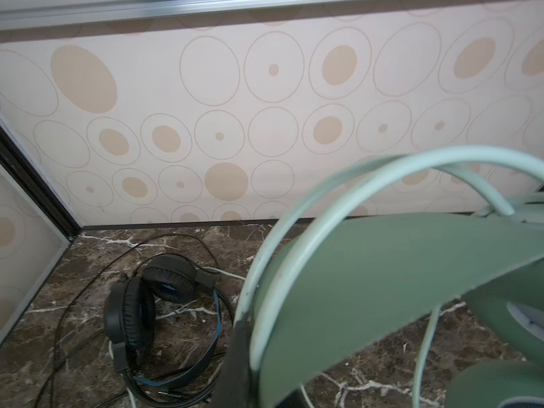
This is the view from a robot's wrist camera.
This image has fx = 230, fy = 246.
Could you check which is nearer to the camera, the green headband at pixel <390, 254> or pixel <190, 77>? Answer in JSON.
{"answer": "green headband at pixel <390, 254>"}
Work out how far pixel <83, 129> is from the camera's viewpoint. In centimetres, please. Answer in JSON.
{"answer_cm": 43.3}
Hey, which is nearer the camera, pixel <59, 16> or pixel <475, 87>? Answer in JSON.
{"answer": "pixel <59, 16>"}
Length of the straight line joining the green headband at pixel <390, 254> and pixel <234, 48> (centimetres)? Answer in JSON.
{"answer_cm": 40.0}
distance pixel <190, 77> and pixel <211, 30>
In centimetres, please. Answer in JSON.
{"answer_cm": 7.8}
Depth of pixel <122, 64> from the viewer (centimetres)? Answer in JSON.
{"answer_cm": 36.8}
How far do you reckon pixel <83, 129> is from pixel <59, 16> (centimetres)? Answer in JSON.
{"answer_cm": 19.2}
